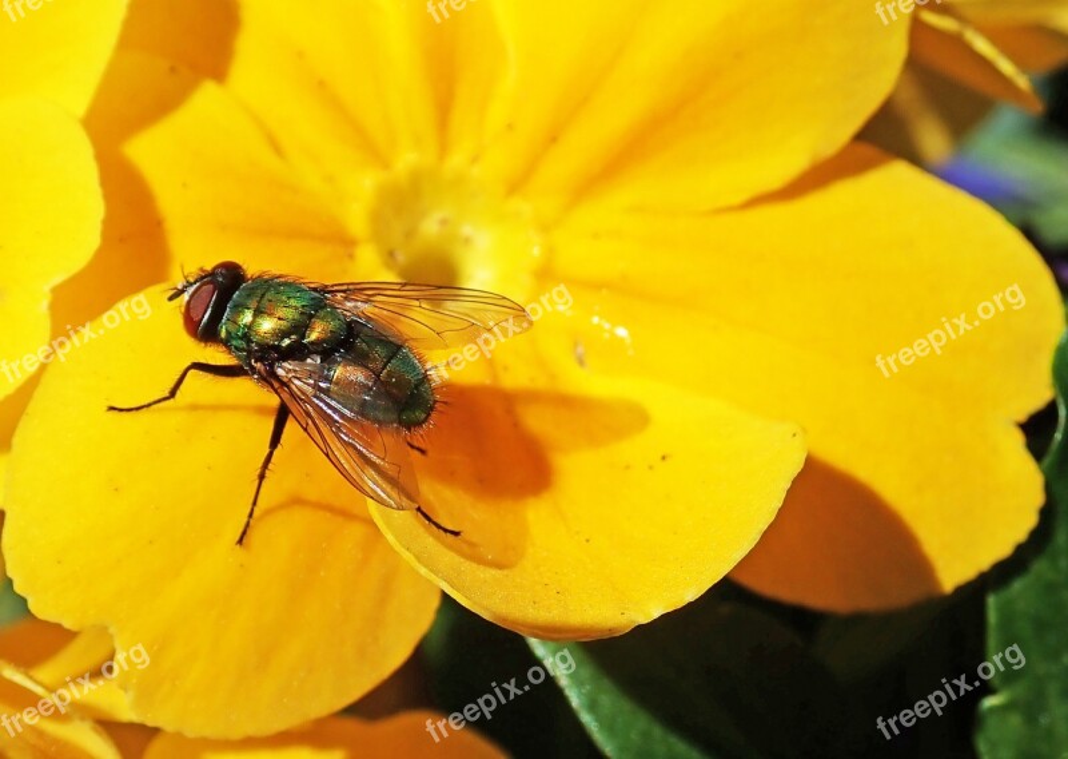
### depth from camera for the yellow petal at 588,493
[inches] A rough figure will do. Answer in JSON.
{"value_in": 3}

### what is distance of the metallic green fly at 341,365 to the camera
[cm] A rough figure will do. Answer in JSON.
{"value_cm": 9}

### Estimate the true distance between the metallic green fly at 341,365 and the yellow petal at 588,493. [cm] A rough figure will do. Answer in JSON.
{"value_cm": 1}

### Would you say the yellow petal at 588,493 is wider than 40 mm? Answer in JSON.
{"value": false}

